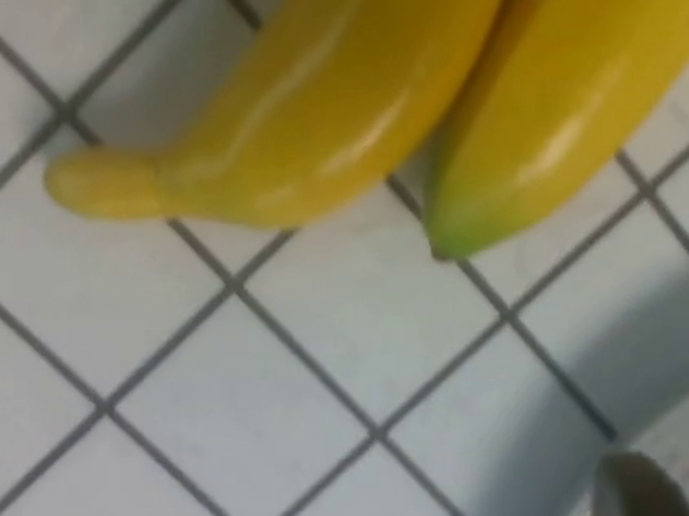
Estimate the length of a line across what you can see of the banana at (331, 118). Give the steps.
Real size ≈ 3.4 cm
Edges: (261, 36), (382, 177)
Size in pixels = √((382 - 261)² + (177 - 36)²) = 186 px
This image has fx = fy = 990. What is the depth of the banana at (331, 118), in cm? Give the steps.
Depth = focal length × real size / size in pixels = 990 × 3.4 / 186 = 18.1 cm
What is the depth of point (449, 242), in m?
0.202
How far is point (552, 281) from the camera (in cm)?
22.9
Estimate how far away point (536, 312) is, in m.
0.230
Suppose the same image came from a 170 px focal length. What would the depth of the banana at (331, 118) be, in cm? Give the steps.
Depth = focal length × real size / size in pixels = 170 × 3.4 / 186 = 3.1 cm
